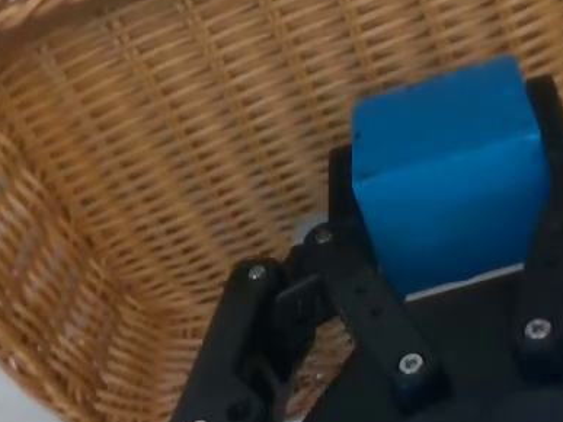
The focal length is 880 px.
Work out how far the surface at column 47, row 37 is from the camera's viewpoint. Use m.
0.323 m
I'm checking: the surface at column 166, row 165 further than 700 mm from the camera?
no
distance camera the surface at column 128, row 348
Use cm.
37.6 cm
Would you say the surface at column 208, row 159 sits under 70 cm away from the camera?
yes
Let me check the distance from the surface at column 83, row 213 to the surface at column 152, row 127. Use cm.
5.0 cm
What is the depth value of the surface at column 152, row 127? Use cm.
33.6 cm
